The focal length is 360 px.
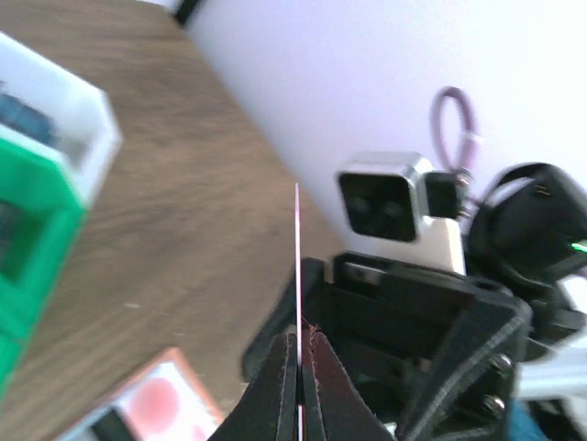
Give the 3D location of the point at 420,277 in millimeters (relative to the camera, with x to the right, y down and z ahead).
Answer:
(63, 27, 184)

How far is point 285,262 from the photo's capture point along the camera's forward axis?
586 mm

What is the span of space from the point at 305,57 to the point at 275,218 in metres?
0.34

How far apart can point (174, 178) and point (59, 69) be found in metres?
0.18

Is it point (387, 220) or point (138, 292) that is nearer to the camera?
point (387, 220)

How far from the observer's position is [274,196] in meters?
0.66

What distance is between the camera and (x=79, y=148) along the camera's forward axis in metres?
0.41

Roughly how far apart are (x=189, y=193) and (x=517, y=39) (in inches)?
22.10

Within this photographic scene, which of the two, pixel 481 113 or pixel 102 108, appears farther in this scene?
pixel 481 113

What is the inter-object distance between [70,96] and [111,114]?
92 mm

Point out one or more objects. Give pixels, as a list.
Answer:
- card (297, 266)

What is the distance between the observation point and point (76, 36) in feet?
1.71

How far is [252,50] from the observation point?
755 millimetres

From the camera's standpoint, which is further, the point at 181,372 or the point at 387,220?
the point at 181,372

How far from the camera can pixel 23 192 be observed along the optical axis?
0.33 metres

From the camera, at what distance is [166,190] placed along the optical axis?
0.49 meters

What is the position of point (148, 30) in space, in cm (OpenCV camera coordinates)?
(-27.4, -35.4, 65.3)

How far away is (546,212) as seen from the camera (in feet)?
0.68
